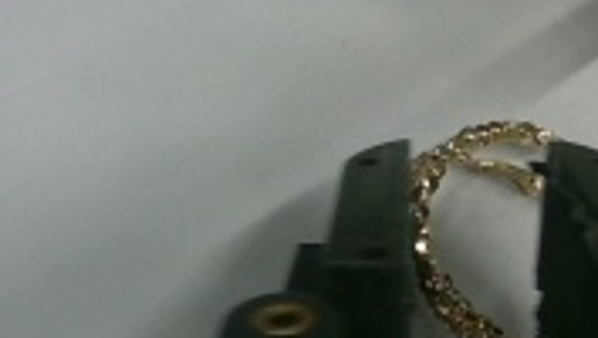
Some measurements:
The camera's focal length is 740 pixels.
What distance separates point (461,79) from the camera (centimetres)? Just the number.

13.2

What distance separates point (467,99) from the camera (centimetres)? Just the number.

13.0

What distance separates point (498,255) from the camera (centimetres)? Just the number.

11.6

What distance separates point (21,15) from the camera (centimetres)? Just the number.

13.6

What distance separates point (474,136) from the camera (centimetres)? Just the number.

12.4

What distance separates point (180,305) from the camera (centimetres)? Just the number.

11.1

